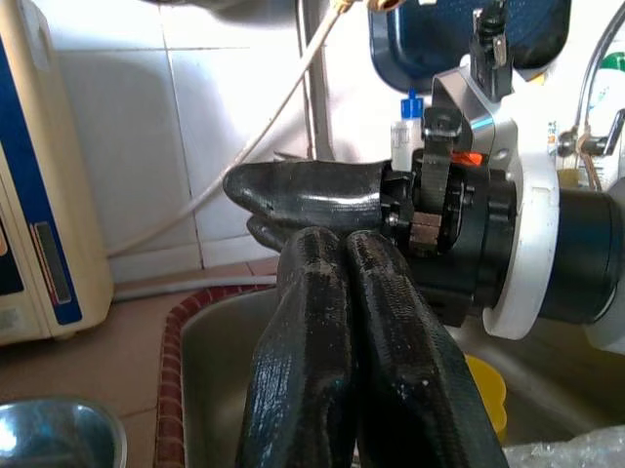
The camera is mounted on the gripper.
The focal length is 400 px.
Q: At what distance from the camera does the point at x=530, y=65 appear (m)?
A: I'd estimate 0.545 meters.
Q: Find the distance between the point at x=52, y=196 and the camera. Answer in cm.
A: Looks like 30.9 centimeters.
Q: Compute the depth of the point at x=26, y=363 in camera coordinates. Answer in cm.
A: That's 33.3 centimeters.
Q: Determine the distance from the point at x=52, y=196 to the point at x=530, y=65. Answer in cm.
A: I get 60.1 centimeters.
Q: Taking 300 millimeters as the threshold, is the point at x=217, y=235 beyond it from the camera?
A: yep
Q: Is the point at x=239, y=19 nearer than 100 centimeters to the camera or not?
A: yep
